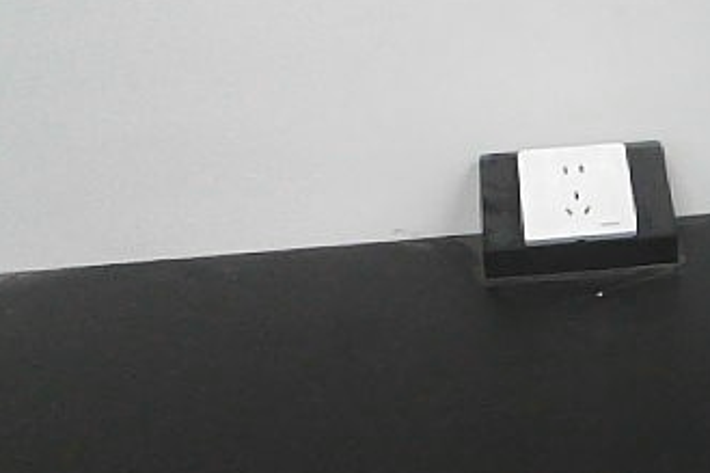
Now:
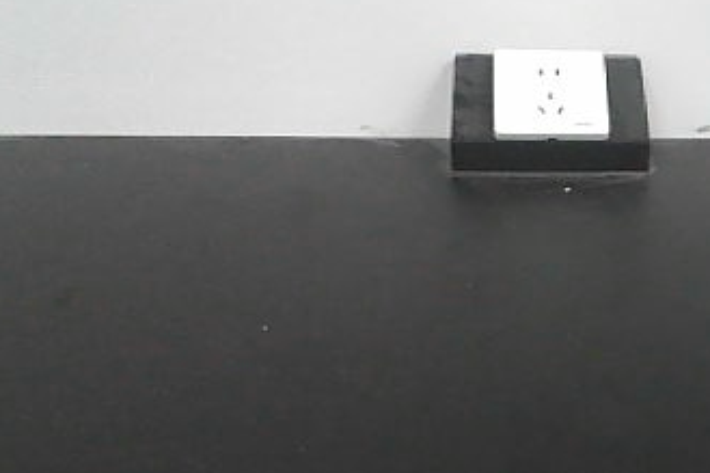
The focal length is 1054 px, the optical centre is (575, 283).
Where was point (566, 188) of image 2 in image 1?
[598, 293]
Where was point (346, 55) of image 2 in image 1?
[374, 164]
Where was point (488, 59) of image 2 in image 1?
[513, 159]
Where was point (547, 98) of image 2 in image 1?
[573, 198]
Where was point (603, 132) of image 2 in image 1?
[629, 230]
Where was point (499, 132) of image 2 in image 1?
[529, 239]
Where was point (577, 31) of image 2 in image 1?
[598, 123]
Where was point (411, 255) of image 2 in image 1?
[453, 394]
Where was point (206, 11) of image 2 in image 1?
[236, 136]
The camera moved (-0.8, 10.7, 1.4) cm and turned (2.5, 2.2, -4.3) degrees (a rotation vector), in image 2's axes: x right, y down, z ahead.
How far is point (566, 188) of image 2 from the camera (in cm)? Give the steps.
Match in image 1: (598, 293)
Lens distortion: small
Corrected for the turn = (598, 293) rotated by (-2.5, -2.2, 4.3) degrees = (555, 339)
Shift in y = 339 - 188 = 151 px
Pixels from centre = 339 - 283 = 56 px
Depth = (focal length · move down - pixels from centre · move ahead) / shift = (1054 · 10.7 - 56 · 1.4) / 151 = (11277.8 - 78.4) / 151 = 11199.4 / 151 = 74.2 cm
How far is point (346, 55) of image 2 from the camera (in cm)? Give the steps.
Match in image 1: (374, 164)
Lens distortion: small
Corrected for the turn = (374, 164) rotated by (-2.5, -2.2, 4.3) degrees = (341, 193)
Shift in y = 193 - 55 = 138 px
Pixels from centre = 193 - 283 = -90 px
Depth = (focal length · move down - pixels from centre · move ahead) / shift = (1054 · 10.7 - (-90) · 1.4) / 138 = (11277.8 - (-126)) / 138 = 11403.8 / 138 = 82.6 cm
